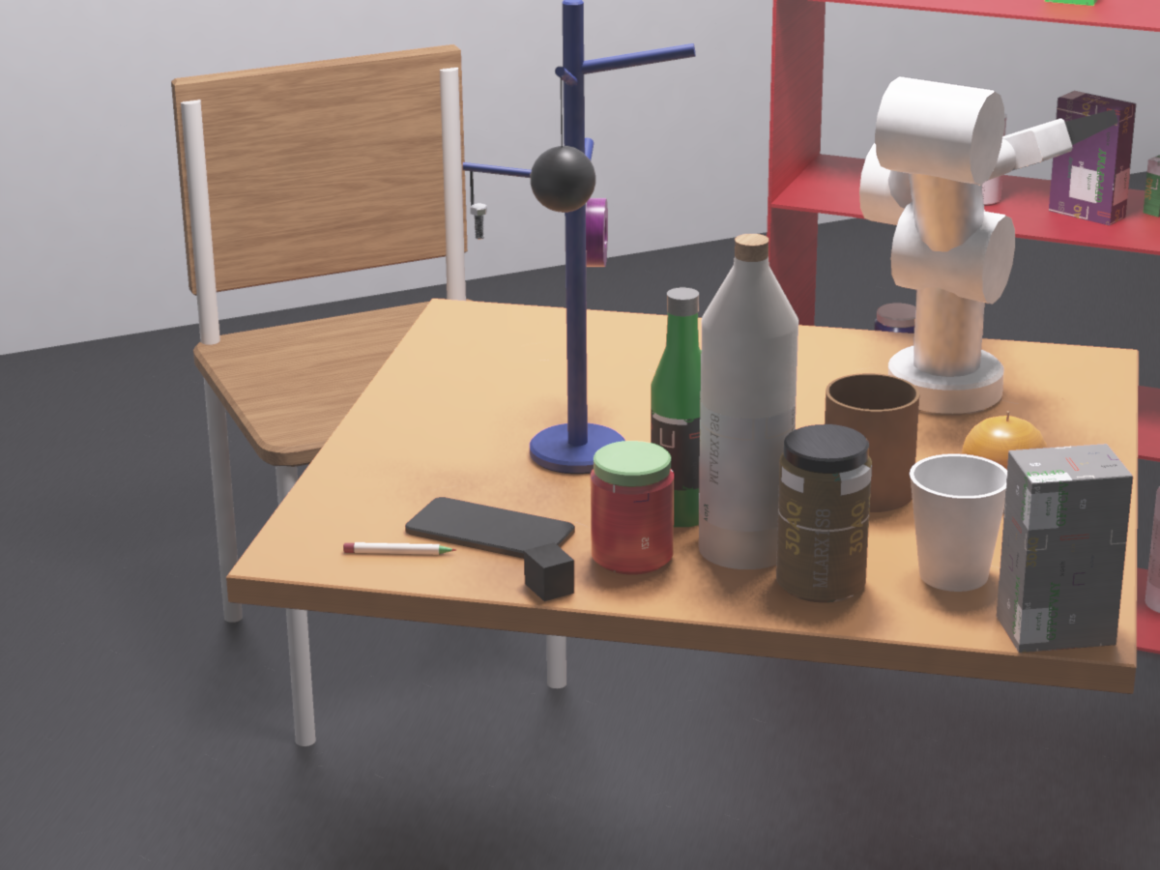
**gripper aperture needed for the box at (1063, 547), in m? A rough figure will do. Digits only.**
0.1

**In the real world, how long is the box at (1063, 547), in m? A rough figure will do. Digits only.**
0.2

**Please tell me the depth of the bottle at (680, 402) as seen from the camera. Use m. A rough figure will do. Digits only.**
2.2

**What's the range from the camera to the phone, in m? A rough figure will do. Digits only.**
2.2

